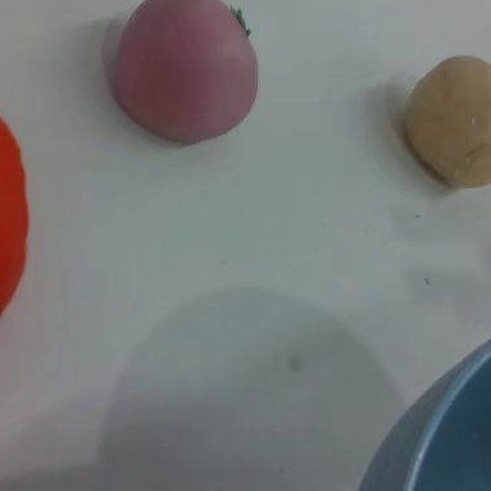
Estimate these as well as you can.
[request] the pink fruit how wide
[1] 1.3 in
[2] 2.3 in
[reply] 2
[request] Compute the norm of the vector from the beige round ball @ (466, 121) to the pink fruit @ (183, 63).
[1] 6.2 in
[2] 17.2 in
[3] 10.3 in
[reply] 1
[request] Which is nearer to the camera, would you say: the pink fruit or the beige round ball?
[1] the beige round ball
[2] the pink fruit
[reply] 2
